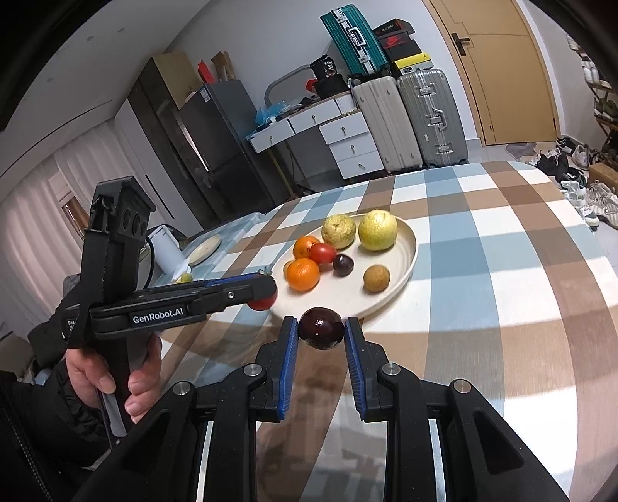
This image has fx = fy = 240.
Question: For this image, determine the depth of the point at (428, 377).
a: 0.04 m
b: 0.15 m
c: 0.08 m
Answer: b

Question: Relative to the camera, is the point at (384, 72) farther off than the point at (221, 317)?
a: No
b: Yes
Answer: b

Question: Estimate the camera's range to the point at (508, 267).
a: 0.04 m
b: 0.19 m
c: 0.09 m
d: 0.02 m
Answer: b

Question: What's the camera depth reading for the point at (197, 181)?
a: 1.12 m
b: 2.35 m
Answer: b

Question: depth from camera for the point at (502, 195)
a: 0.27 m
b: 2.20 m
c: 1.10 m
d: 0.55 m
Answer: a

